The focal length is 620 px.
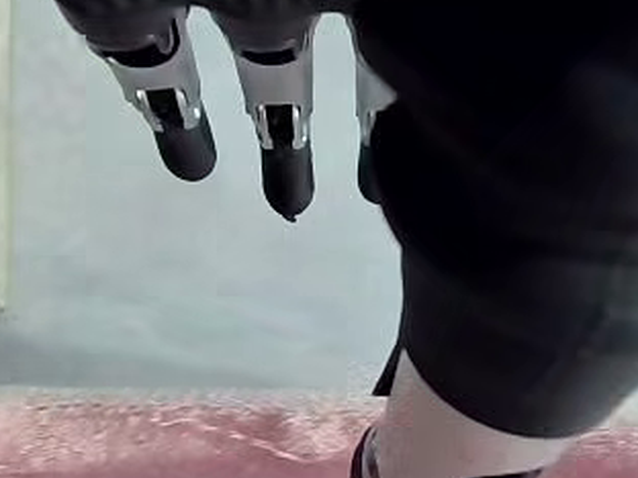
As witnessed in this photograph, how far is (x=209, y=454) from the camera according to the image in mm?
137

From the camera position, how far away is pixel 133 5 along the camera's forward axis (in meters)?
0.10

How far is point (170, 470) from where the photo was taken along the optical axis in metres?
0.14

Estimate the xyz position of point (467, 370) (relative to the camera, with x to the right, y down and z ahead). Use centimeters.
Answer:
(1.7, 1.5, 6.8)

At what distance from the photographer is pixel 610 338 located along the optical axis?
0.198 ft

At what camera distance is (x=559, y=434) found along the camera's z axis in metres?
0.07

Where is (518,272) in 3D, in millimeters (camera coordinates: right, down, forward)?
(20, 3, 60)

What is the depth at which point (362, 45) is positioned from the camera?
0.06 m

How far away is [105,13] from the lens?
0.10m

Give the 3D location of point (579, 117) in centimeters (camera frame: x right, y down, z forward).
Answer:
(2.0, -0.9, 4.7)

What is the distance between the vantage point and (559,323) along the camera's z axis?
0.06 meters

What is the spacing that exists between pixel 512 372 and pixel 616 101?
0.03 meters

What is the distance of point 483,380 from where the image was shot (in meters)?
0.07
